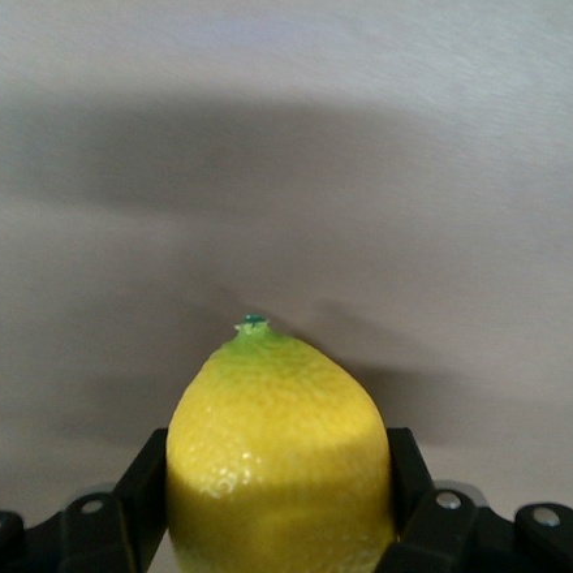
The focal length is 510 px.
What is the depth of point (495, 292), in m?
0.154
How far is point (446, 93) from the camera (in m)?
0.138
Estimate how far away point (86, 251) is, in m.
0.158
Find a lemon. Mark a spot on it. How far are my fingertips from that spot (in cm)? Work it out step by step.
Where the fingertips would meet: at (283, 446), depth ≈ 16.4 cm
Lemon: at (278, 448), depth ≈ 11.7 cm
Forward = object depth − fingertip depth = 11.7 − 16.4 = -4.7 cm
Right of the fingertips ≈ 0.2 cm
Down from the fingertips ≈ -1.6 cm
Distance = √(forward² + right² + down²) = √((-4.7)² + 0.2² + (-1.6)²) = 5.0 cm
